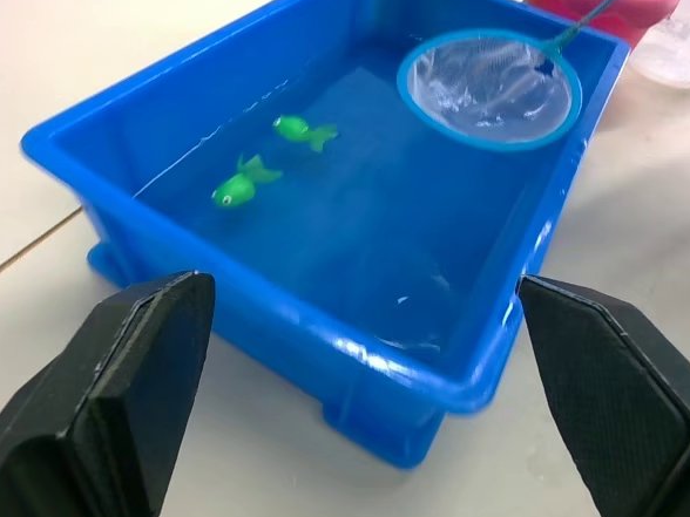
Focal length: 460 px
<question>what is distance of the spot at pixel (650,164) to the camera</question>
<answer>35.3cm</answer>
<question>Work out how far the spot at pixel (549,9) is from the camera's viewpoint.</question>
<answer>35.4cm</answer>
<question>Can you tell how far the spot at pixel (317,442) is from the camera?</question>
<answer>18.7cm</answer>
<question>Based on this photo, what's the distance between the spot at pixel (317,442) and the spot at pixel (109,263)?</question>
<answer>12.6cm</answer>
<question>Depth of the spot at pixel (99,346) from the viewer?</question>
<answer>6.4cm</answer>
<question>Need to know if the spot at pixel (168,68) is further from the camera than the spot at pixel (638,505). Return a boolean.</question>
<answer>True</answer>
<question>How far off is the spot at pixel (638,505) from the spot at pixel (99,346)?</question>
<answer>7.9cm</answer>
<question>Does the spot at pixel (109,263) fall at a range of less than 40cm from the camera? Return a boolean.</question>
<answer>True</answer>
